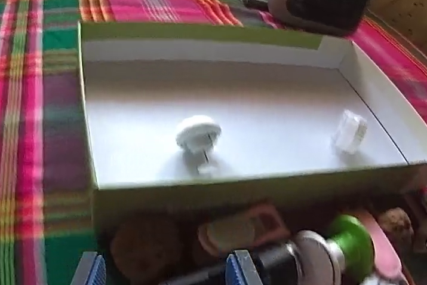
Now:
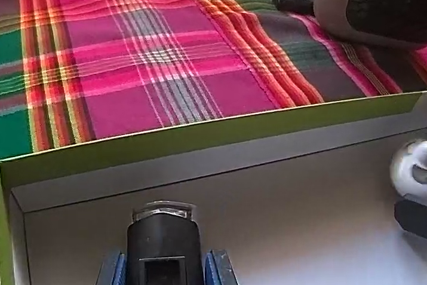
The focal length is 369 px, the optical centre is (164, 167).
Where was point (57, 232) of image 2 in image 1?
[99, 72]
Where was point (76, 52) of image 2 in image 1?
[113, 8]
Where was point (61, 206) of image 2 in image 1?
[103, 63]
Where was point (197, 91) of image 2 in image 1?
hidden
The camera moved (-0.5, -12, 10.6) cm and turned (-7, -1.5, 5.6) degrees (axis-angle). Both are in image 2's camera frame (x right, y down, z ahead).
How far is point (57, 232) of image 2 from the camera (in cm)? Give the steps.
Match in image 1: (99, 72)
Lens distortion: small
Corrected for the turn = (99, 72) rotated by (7, 1.5, -5.6) degrees = (95, 29)
Disparity in y = 29 - 232 = -203 px
Pixels from centre = 29 - 167 = -138 px
Depth = (focal length × move down - pixels from centre × move ahead) / disparity = (369 × (-12) - (-138) × 10.6) / (-203) = (-4428 - (-1462.8)) / (-203) = -2965.2 / (-203) = 14.6 cm
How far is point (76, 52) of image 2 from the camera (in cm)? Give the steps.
Match in image 1: (113, 8)
Lens distortion: too large to triangulate
Depth by eye ≈ 20.8 cm
